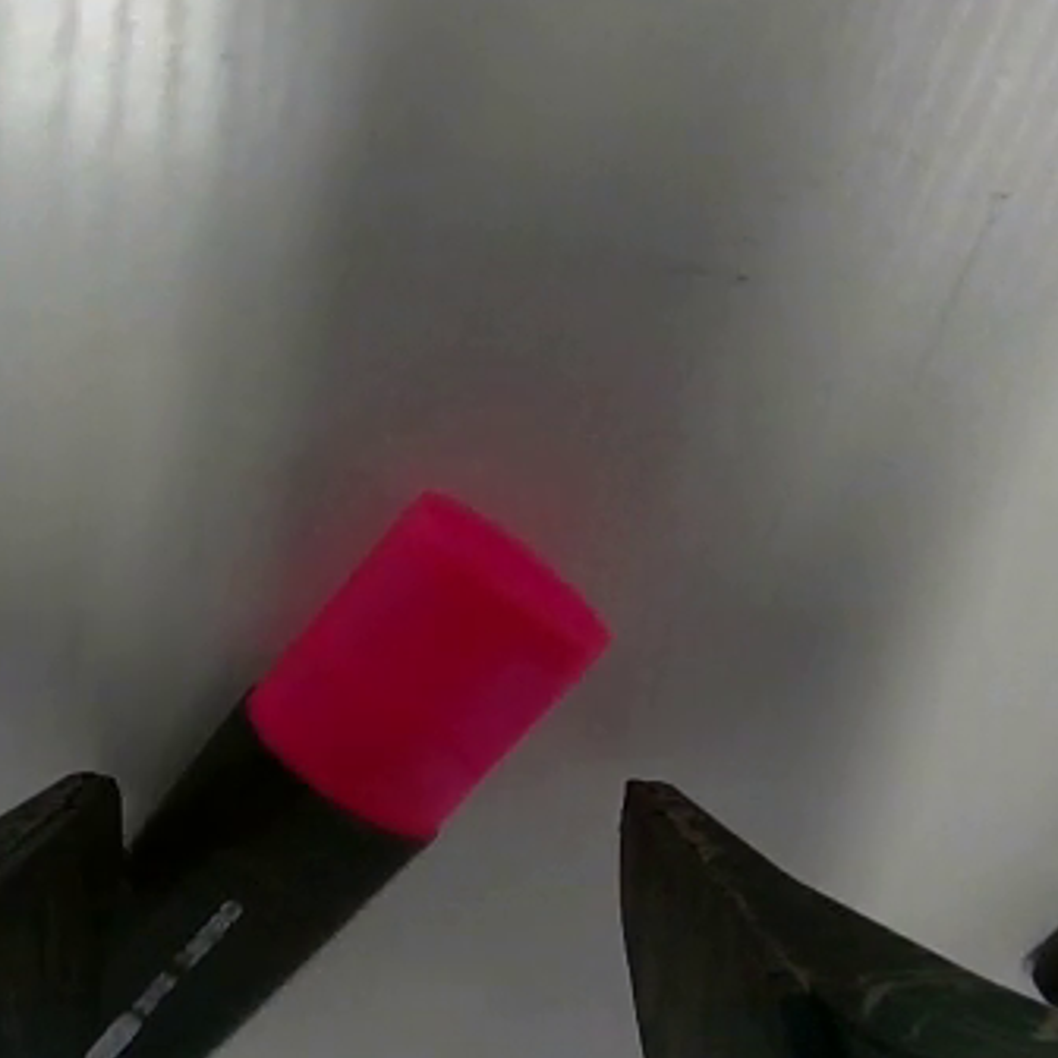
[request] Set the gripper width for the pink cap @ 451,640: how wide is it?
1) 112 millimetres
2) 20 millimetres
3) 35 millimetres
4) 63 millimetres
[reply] 3
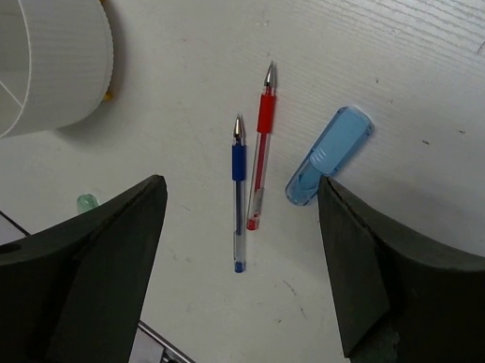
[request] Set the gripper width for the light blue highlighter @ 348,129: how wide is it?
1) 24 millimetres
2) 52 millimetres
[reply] 1
